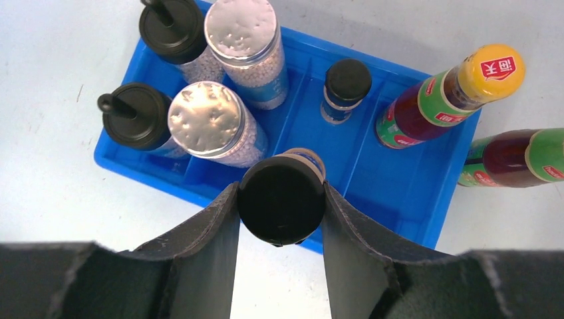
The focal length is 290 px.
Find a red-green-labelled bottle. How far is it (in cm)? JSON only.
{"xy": [515, 159], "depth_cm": 23.4}
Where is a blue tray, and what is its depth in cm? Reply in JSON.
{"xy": [396, 184], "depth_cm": 34.7}
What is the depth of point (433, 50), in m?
0.362
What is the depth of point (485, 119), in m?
0.351
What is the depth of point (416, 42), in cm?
36.4
